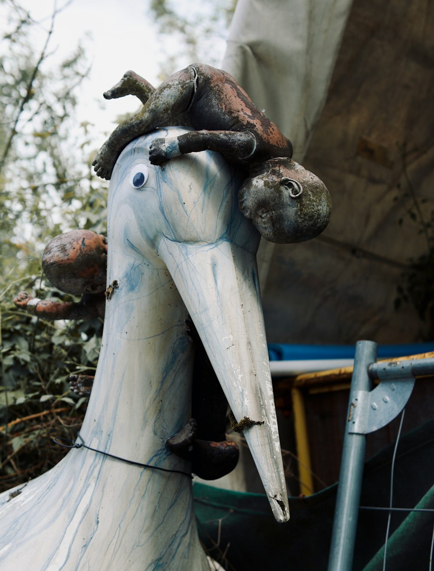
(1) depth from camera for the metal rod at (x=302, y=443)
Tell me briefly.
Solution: Approximately 1.98 m.
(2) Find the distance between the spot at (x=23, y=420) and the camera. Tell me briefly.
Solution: The spot at (x=23, y=420) sits about 1.85 m away.
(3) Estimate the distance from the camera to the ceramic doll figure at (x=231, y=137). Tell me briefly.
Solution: I'd estimate 1.22 m.
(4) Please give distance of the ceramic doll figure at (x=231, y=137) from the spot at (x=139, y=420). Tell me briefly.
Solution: About 0.41 m apart.
